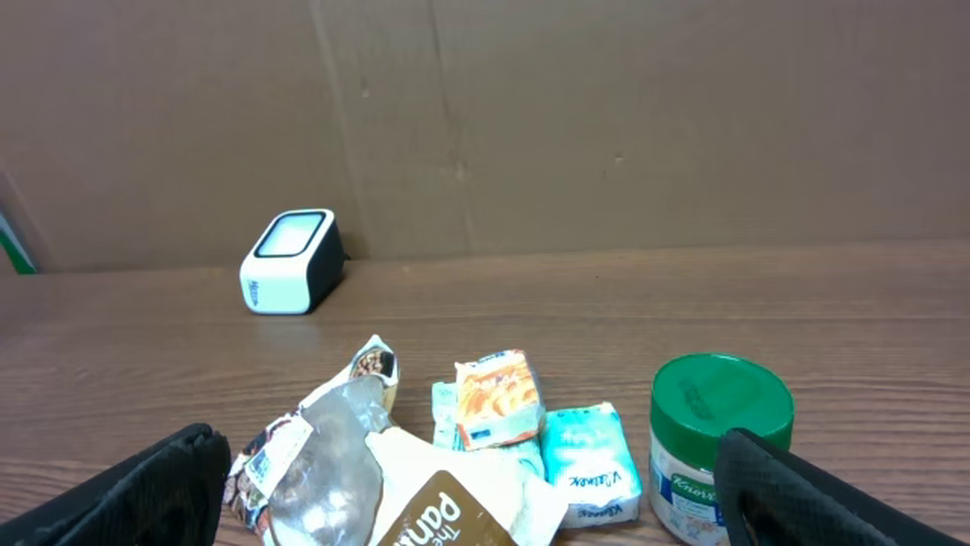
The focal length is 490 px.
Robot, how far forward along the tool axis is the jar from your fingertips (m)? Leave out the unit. 0.125
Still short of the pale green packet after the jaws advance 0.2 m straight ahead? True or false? False
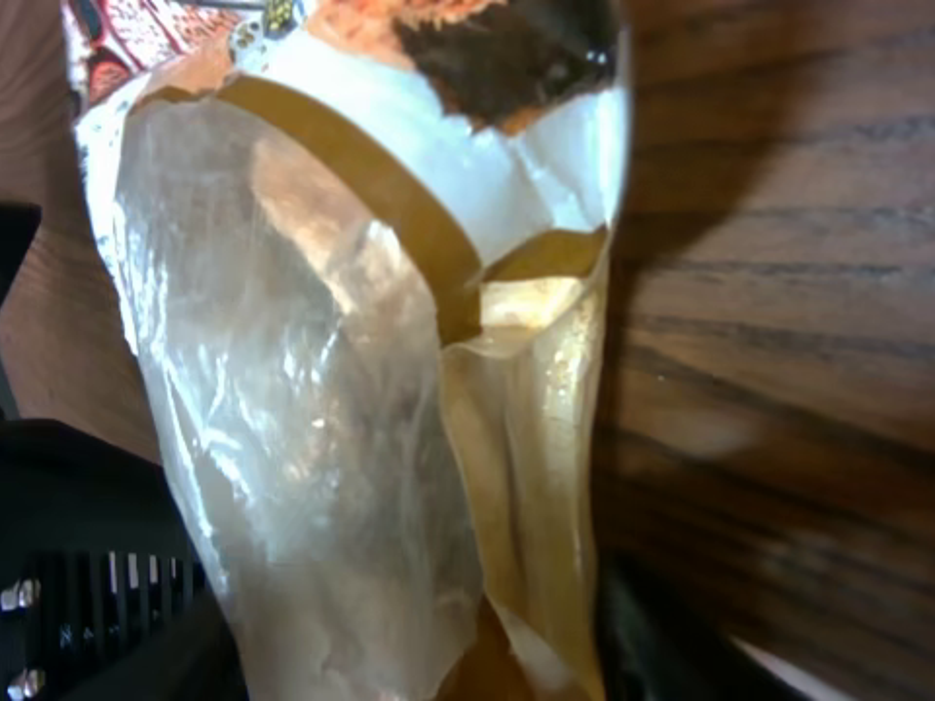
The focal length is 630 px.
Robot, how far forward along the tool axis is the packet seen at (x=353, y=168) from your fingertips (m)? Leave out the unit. 0.013
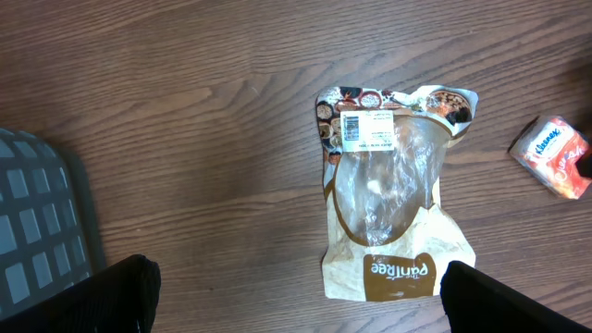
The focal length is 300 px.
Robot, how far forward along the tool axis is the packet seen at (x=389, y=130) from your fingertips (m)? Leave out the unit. 0.194
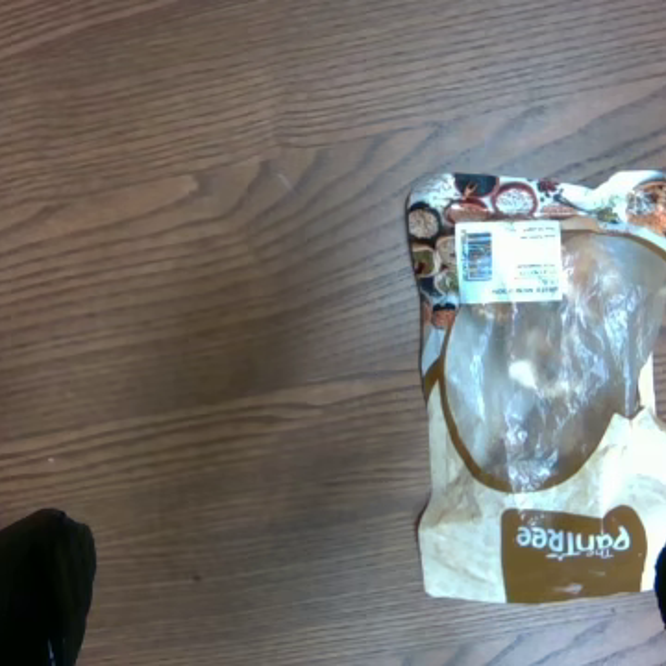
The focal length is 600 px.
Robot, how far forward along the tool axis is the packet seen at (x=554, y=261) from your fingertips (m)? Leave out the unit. 0.194
